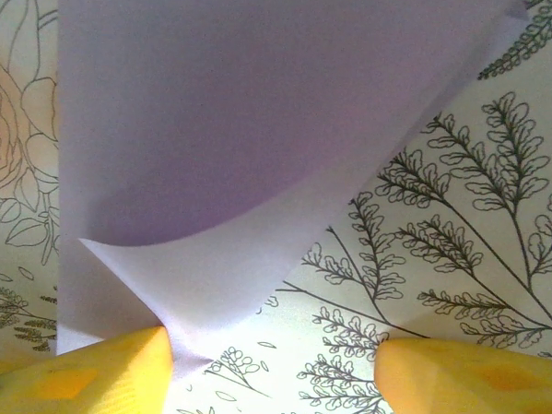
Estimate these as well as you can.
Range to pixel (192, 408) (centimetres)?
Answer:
11.5 cm
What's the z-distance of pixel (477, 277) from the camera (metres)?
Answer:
0.074 m
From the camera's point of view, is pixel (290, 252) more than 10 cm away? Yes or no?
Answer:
no
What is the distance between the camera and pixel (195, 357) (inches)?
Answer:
4.0 in
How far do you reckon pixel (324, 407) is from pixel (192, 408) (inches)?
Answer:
1.7 in
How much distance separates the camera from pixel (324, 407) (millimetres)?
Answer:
100 mm
